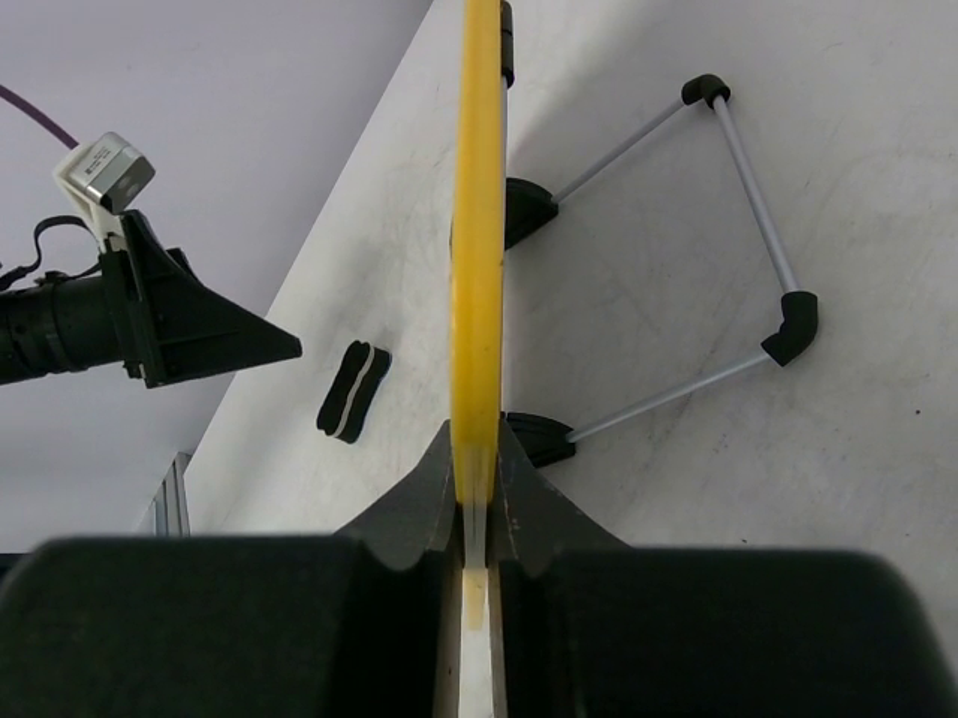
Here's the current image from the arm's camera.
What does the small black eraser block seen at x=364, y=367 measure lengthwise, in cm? Approx. 7.0cm.
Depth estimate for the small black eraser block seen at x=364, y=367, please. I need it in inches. Approx. 16.2in.
